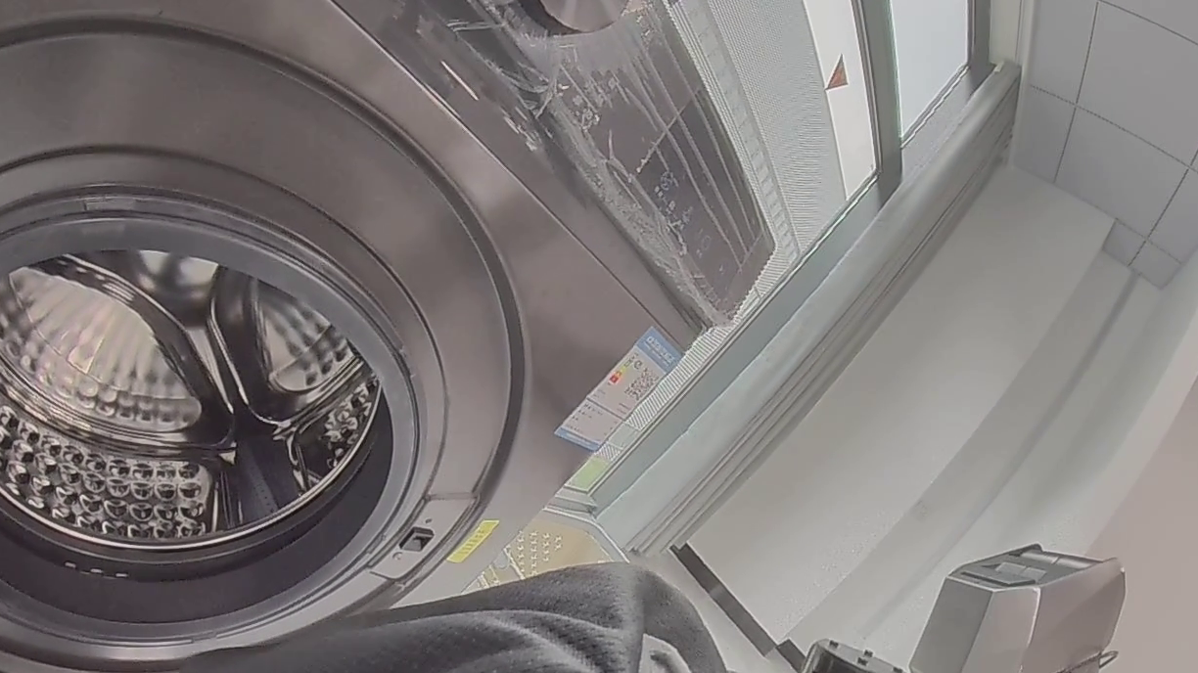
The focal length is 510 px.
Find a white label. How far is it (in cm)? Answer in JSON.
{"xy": [639, 373], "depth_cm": 40.1}
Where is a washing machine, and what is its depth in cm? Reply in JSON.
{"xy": [267, 169], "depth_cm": 17.8}
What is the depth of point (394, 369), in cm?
26.7
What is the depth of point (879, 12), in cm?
126.8
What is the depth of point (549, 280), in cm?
29.1
